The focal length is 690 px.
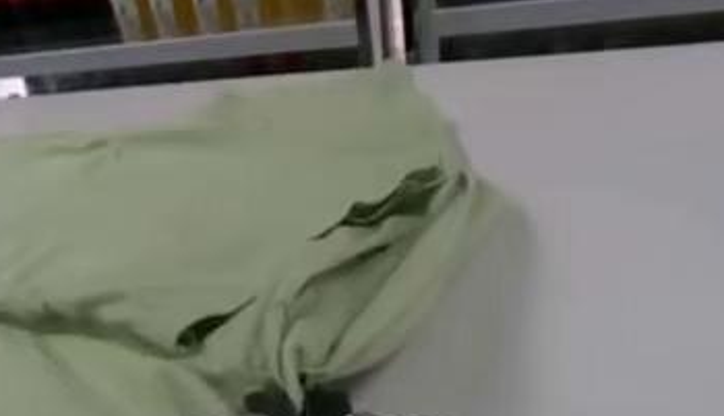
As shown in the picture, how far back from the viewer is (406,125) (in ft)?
1.598

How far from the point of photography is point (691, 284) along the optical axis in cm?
31.0

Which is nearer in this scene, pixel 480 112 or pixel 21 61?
pixel 480 112

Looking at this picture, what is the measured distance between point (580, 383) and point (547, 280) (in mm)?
67

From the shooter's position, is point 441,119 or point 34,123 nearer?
point 441,119

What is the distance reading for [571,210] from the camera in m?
0.374

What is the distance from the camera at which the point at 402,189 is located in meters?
0.382

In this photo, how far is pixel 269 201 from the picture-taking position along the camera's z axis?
1.370 ft

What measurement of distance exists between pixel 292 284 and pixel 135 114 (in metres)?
0.354

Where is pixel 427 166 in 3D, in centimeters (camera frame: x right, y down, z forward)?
(3.8, -2.4, 42.5)

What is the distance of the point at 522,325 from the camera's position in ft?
0.974

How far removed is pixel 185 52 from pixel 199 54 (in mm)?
25

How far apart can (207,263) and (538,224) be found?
174mm

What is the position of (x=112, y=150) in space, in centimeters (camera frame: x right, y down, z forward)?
(-19.3, -4.5, 51.5)

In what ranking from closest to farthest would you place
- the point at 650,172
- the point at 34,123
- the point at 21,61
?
1. the point at 650,172
2. the point at 34,123
3. the point at 21,61

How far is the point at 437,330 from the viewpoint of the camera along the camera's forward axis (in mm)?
299

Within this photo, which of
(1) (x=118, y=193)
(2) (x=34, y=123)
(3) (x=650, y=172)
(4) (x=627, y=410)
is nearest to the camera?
(4) (x=627, y=410)

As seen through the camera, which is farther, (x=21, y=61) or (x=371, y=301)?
(x=21, y=61)

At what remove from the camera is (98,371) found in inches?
11.40

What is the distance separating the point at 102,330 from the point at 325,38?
82.7 cm

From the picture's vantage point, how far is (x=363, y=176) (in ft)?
1.413

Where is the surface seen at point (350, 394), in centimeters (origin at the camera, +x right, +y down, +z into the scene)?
(-0.5, 7.5, 27.3)

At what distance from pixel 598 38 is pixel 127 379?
1070mm
